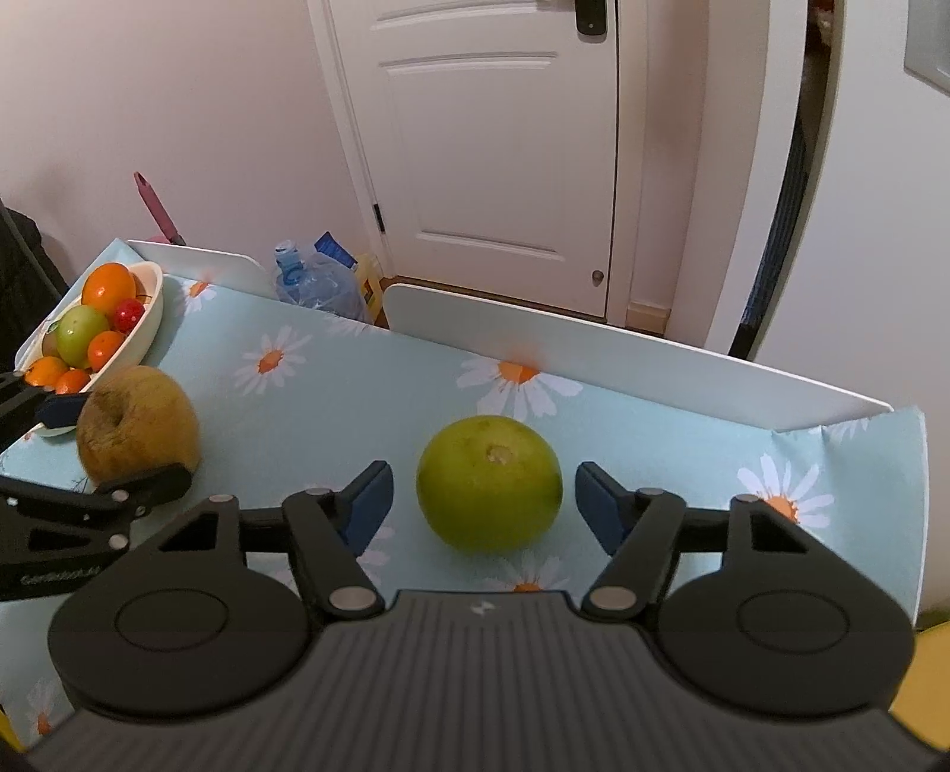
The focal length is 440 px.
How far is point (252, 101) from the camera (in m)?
0.864
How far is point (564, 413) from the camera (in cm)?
20.4
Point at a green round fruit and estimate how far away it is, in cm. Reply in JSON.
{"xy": [488, 483], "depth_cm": 12.2}
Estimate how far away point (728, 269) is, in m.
0.213
